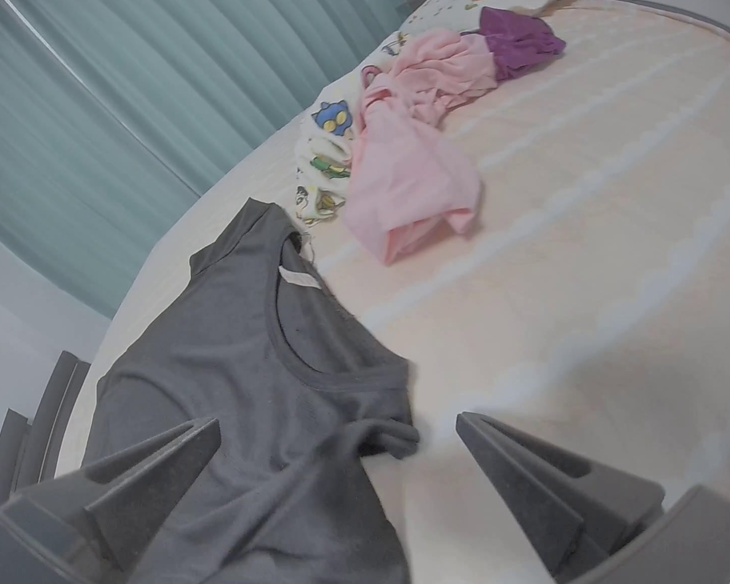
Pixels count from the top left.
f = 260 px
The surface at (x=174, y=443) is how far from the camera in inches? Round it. 2 inches
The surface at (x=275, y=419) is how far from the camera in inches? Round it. 6 inches
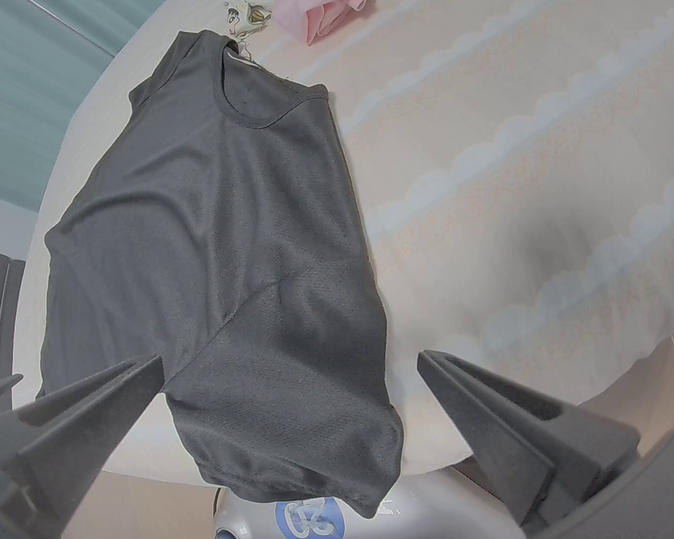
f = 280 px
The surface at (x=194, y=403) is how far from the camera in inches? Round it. 7 inches
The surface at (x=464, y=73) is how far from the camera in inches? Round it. 6 inches
